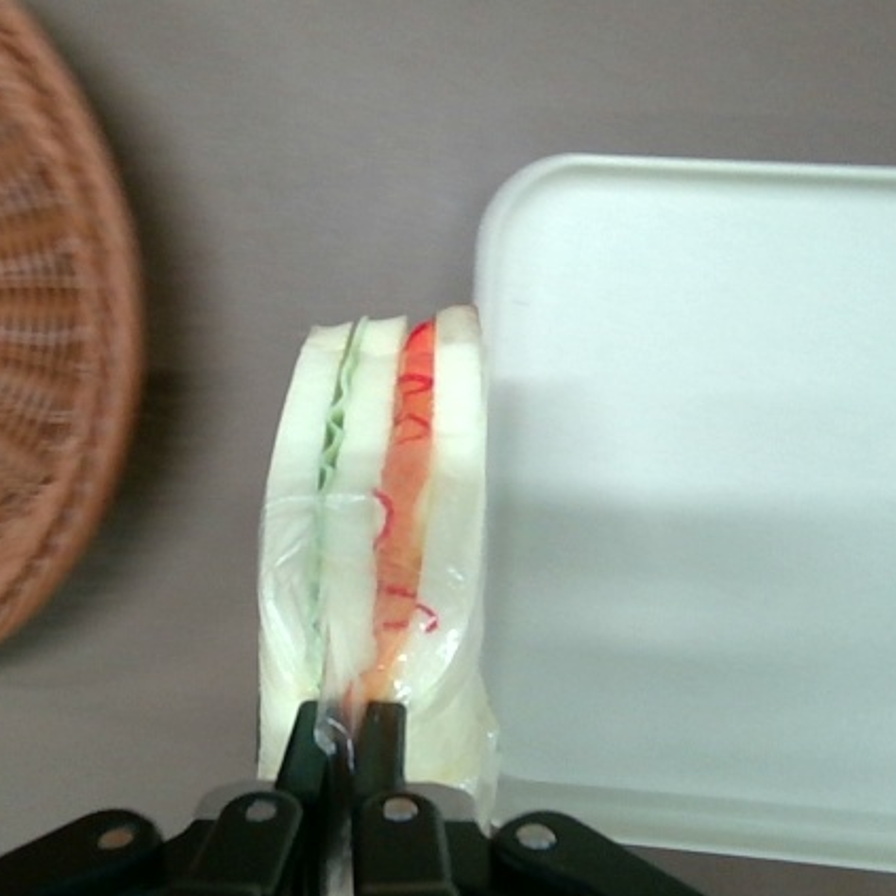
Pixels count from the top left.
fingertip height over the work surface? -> 17.0 centimetres.
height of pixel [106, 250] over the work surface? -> 6.0 centimetres.
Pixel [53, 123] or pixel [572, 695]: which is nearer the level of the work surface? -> Pixel [572, 695].
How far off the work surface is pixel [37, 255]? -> 1.7 centimetres.
